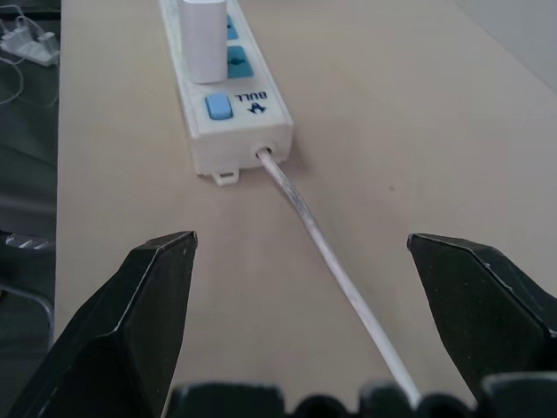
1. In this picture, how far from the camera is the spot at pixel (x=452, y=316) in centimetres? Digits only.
8.1
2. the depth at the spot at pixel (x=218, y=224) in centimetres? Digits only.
20.5
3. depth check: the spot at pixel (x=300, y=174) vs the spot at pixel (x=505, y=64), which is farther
spot at pixel (x=505, y=64)
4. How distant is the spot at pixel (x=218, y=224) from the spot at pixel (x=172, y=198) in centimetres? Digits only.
3.3
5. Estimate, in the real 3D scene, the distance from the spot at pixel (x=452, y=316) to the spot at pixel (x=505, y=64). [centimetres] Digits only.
41.4
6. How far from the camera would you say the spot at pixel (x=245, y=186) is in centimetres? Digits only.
22.5
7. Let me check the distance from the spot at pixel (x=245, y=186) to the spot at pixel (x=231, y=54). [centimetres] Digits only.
9.1
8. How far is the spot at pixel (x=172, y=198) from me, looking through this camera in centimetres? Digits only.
21.1
